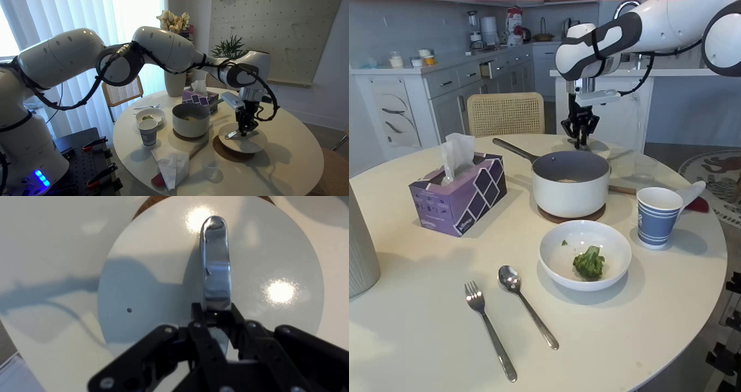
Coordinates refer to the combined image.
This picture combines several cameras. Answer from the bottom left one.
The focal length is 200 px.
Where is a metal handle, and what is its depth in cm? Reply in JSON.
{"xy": [217, 269], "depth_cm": 15.7}
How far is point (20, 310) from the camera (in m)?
0.254
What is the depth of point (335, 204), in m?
0.212
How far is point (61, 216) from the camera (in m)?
0.216
